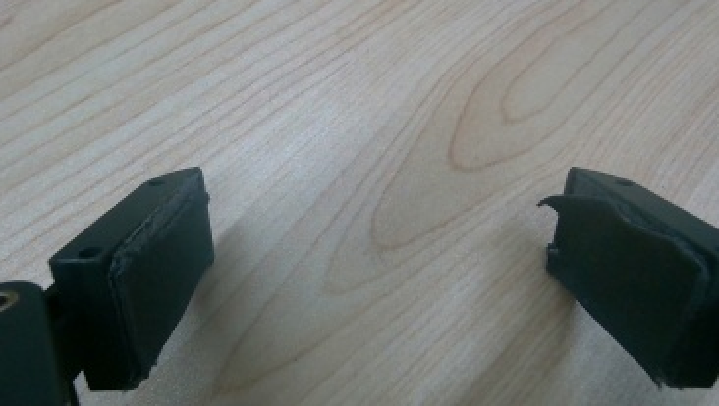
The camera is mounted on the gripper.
(1) So is the spot at x=572, y=206 further from the camera than 190 mm, would you say? True or false?
Solution: False
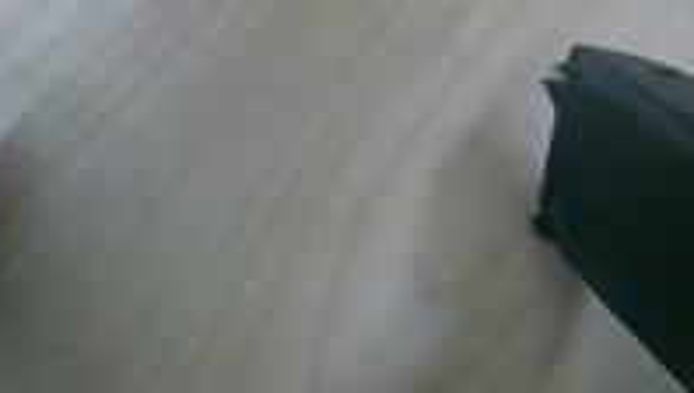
(2) So is the spot at x=594, y=349 further from the camera than 200 mm, would you say? True or false?
Solution: False
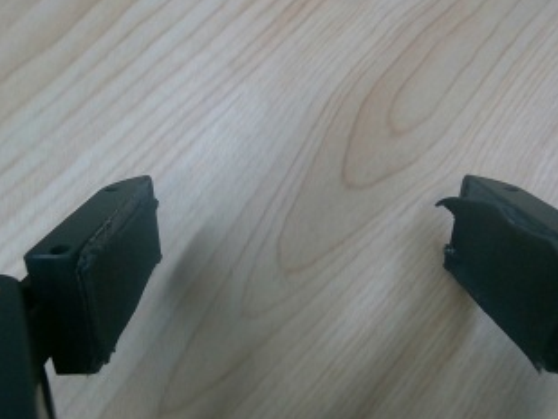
(3) So is the spot at x=253, y=372 further from the camera than 60 mm, would you say? True or false?
Solution: True
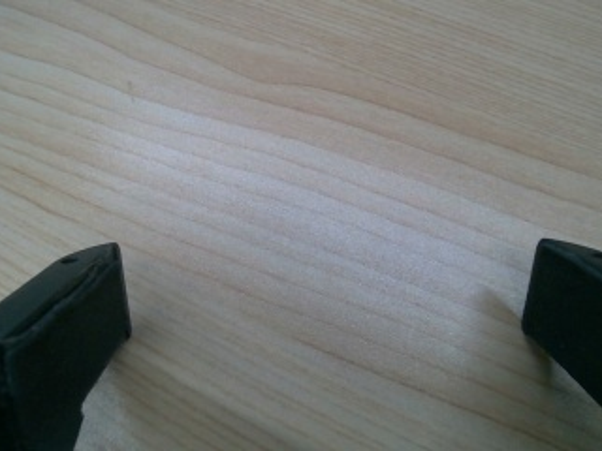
(4) So is the spot at x=245, y=384 further from the camera than 50 mm, would you say? True or false?
Solution: True
